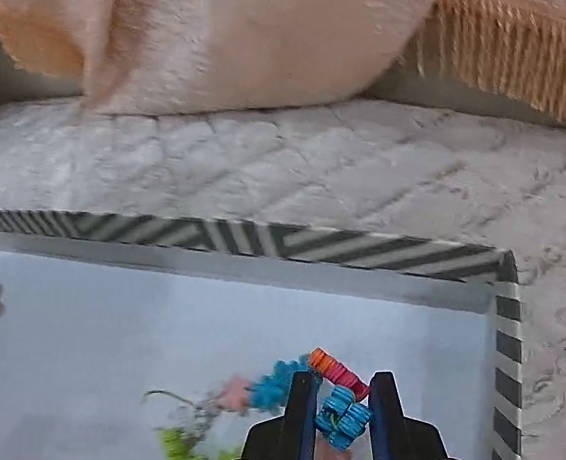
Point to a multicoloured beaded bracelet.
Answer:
(341, 415)

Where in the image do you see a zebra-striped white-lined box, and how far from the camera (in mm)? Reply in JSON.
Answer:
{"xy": [505, 390], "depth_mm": 107}

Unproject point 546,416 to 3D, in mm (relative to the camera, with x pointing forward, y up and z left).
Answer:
(122, -63, -90)

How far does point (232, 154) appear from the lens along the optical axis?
241 mm

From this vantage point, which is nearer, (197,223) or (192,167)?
(197,223)

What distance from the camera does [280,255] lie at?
0.162 metres

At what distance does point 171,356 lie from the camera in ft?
0.552

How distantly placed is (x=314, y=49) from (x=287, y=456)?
0.188 meters

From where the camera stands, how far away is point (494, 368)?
12.1cm

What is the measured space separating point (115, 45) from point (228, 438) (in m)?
0.256

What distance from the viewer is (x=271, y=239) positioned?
0.515 ft

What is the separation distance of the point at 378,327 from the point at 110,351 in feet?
0.374

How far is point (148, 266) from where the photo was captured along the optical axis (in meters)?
0.195

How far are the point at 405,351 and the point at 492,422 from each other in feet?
0.144

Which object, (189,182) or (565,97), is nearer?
(565,97)

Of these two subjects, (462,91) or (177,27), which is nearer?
(462,91)

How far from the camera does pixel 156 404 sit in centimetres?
15.7

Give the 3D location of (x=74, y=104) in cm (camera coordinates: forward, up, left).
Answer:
(35.7, 11.6, 19.0)

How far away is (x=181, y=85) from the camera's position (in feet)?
0.854
